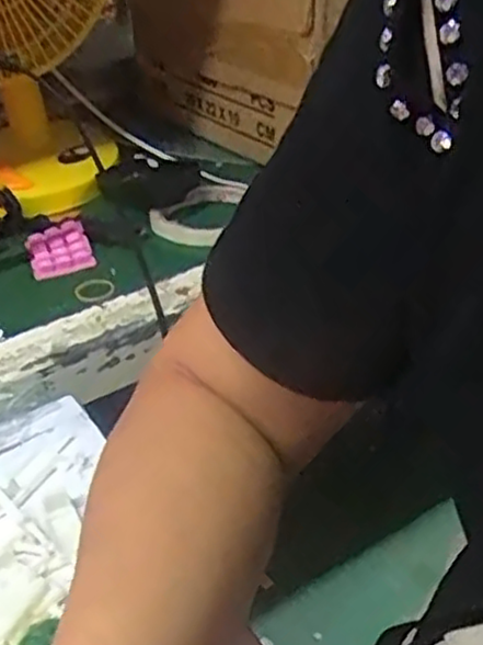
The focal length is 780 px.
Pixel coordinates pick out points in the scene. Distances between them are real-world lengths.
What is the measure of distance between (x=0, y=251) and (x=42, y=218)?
0.172 feet

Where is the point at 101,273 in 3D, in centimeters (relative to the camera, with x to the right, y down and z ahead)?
(-11.2, -3.7, 62.3)

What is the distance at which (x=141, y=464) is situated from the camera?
31.0 cm

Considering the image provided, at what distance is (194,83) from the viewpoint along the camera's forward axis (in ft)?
2.725

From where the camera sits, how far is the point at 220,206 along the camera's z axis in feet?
2.367

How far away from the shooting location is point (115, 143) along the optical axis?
803 millimetres

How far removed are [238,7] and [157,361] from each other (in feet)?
1.476

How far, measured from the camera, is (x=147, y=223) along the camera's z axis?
26.79 inches

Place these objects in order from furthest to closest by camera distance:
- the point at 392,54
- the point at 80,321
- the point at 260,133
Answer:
1. the point at 260,133
2. the point at 80,321
3. the point at 392,54

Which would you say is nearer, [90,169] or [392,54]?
[392,54]

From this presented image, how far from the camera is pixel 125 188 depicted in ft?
2.409

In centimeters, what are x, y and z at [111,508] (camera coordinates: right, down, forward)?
(-5.1, 7.2, 29.5)

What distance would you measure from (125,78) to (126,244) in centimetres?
30.6

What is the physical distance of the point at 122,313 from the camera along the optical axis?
55.4 cm

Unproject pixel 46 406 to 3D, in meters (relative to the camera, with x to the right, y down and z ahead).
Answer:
(-0.126, 0.055, 0.494)

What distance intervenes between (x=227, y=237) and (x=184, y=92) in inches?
21.13

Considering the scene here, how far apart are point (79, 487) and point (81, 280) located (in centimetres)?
22.8

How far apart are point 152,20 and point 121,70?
80 millimetres

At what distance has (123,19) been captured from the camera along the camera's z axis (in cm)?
85.5

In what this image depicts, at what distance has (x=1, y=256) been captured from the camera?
0.656 m

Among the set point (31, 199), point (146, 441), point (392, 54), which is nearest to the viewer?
point (392, 54)

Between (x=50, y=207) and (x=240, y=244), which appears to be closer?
(x=240, y=244)

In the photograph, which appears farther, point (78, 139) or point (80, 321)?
point (78, 139)
